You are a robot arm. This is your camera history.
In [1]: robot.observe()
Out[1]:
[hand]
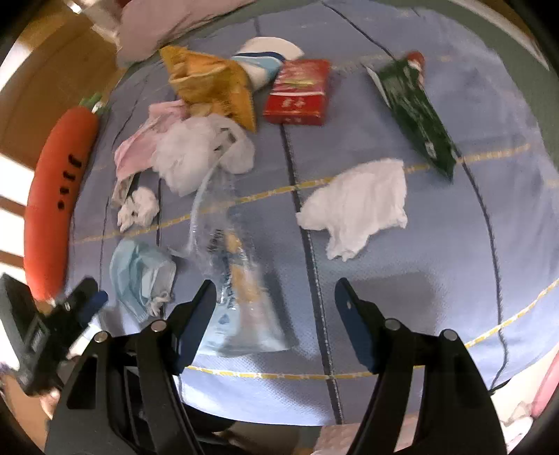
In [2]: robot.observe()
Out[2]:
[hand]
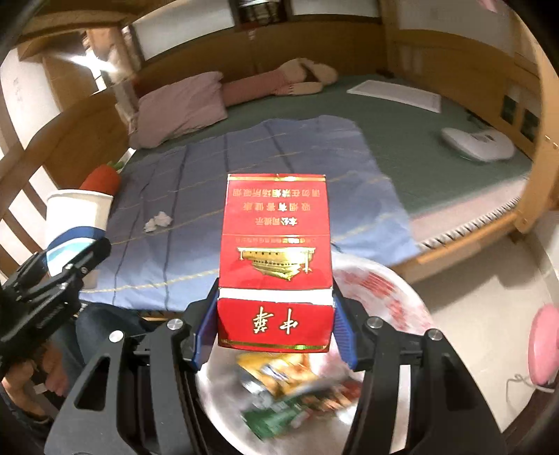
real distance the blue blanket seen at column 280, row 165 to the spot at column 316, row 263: 0.488m
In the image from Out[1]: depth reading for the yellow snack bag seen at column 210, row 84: 0.163m
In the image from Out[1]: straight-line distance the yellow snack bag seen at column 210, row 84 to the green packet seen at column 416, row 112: 0.185m
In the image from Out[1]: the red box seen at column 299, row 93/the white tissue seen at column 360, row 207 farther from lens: the red box
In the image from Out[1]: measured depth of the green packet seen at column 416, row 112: 0.130m
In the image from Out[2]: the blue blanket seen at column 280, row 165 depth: 0.554m
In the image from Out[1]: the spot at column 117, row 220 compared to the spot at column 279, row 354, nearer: the spot at column 279, row 354
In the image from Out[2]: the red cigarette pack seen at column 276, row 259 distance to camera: 0.101m
